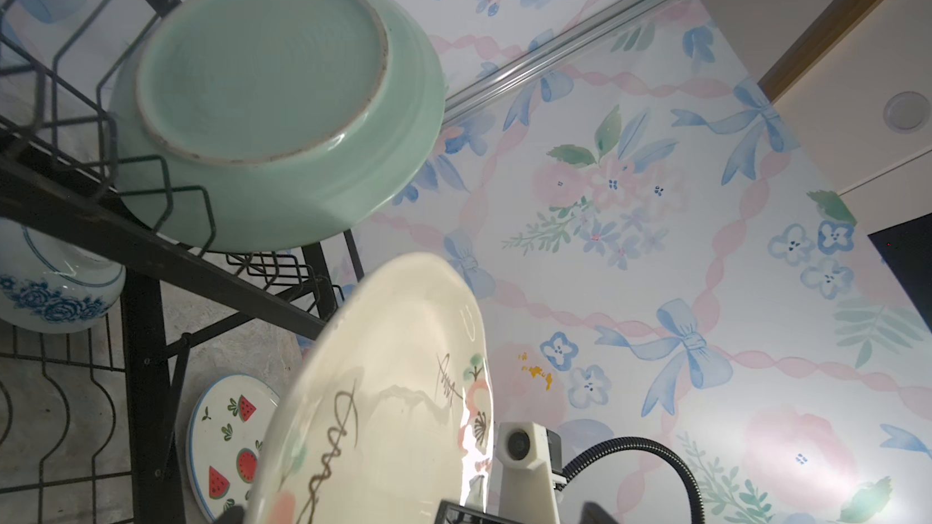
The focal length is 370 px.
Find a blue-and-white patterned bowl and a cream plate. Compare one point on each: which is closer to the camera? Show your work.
Blue-and-white patterned bowl: at (45, 284), depth: about 28.1 cm
Cream plate: at (239, 403), depth: about 50.6 cm
Compare the depths: 28.1 < 50.6
Closer: blue-and-white patterned bowl
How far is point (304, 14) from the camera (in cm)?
21.3
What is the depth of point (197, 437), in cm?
42.2
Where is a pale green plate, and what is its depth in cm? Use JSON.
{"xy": [279, 89], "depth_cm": 19.5}
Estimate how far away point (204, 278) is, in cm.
16.9
